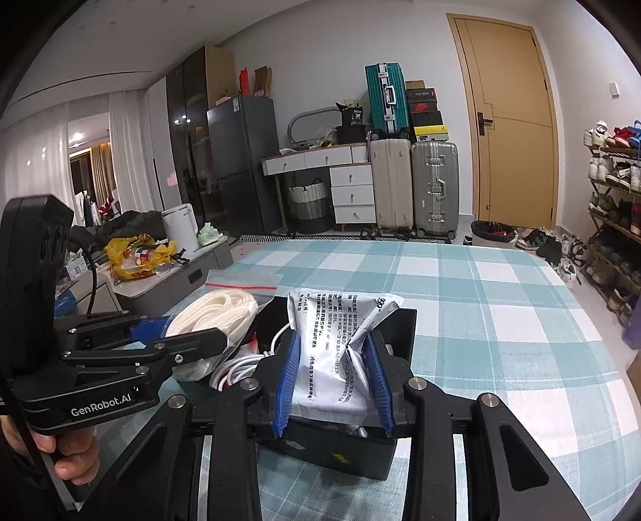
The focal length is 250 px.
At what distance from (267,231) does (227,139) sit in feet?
3.387

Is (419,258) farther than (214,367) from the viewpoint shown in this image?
Yes

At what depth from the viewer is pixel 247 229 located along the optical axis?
2.370 metres

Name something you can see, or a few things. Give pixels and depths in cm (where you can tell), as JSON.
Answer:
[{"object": "black box", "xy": [364, 457], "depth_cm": 11.3}, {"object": "grey printed pouch", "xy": [332, 345], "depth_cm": 12.4}, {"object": "white cable", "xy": [236, 369]}]

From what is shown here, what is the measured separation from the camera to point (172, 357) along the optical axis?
0.366 ft

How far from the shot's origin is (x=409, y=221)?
1811 mm

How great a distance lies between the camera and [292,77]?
1858mm

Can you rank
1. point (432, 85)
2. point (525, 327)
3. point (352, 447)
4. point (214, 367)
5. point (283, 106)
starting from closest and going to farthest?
point (352, 447), point (214, 367), point (525, 327), point (432, 85), point (283, 106)

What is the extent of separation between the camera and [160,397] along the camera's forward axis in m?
0.203

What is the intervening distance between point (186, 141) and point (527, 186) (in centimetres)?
366.4

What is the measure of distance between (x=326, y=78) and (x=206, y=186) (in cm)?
175.8

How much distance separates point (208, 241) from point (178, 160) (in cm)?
228.5

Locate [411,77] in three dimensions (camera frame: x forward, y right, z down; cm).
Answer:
(155.3, 69.7, -177.0)

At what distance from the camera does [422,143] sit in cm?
150.1

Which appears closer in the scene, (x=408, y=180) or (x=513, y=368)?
(x=513, y=368)

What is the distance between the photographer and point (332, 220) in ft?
7.147

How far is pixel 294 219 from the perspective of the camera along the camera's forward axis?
2.230 m

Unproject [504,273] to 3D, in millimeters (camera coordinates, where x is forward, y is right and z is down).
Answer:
(361, 306, -7)
